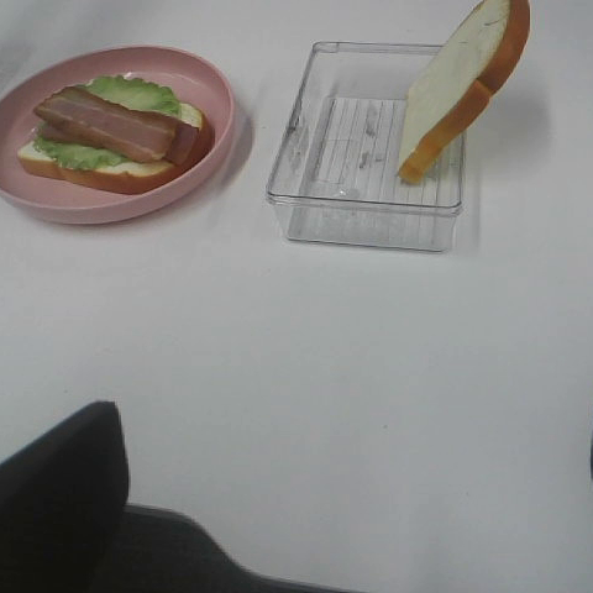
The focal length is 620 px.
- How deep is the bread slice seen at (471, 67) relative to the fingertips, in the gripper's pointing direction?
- It's 33.8 cm.
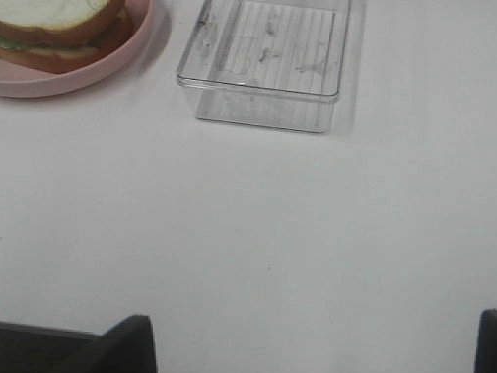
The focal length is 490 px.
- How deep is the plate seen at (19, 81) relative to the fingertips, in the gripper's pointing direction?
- It's 32.1 cm.
